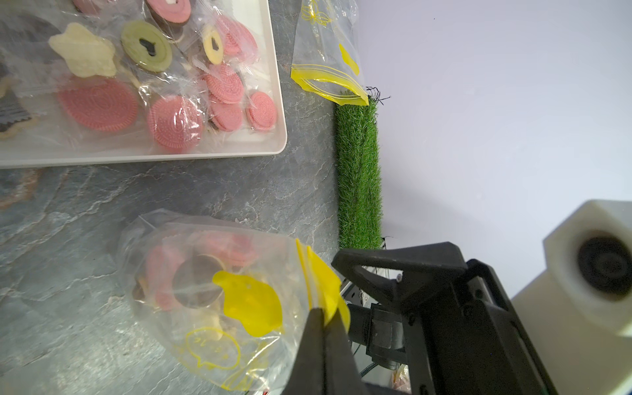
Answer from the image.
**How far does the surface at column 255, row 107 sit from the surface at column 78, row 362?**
about 26.5 centimetres

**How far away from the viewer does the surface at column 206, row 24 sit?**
about 20.2 centimetres

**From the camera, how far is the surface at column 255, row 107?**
about 28.0 centimetres

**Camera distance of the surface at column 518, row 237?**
about 54.3 centimetres

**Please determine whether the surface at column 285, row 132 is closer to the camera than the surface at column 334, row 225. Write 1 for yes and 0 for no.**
1

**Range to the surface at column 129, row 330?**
about 18.6 centimetres

